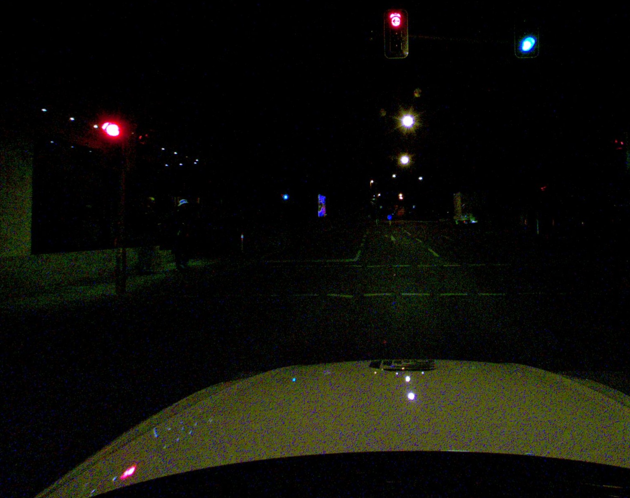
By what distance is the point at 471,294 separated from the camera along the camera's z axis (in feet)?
22.7

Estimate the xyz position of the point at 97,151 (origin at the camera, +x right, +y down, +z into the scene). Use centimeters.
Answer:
(-468, -216, 990)

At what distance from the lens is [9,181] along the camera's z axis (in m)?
8.07

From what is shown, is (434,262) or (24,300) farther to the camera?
(434,262)

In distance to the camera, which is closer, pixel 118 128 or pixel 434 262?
pixel 118 128

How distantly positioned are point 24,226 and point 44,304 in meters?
1.73

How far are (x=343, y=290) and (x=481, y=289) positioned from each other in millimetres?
2662

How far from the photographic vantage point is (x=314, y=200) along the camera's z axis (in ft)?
215

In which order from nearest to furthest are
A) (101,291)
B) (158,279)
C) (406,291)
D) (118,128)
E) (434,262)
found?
(406,291) → (118,128) → (101,291) → (158,279) → (434,262)

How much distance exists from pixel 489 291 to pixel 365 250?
8.78 metres

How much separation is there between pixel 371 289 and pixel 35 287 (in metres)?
6.16

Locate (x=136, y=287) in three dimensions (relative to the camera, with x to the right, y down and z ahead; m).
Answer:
(-3.43, 0.71, 9.04)

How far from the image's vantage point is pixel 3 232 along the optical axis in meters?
8.07

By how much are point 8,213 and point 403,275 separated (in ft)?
24.5

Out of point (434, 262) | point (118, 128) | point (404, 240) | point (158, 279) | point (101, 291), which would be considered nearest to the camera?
point (118, 128)

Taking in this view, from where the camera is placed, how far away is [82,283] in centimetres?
951

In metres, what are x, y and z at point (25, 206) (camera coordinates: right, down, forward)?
(-5.07, -0.80, 8.40)

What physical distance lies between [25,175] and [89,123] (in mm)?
1394

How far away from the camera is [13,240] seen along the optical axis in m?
8.25

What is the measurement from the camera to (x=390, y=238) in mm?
21824

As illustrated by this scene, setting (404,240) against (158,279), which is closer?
(158,279)

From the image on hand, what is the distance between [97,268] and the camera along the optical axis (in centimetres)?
1016

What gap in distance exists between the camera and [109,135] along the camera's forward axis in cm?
932
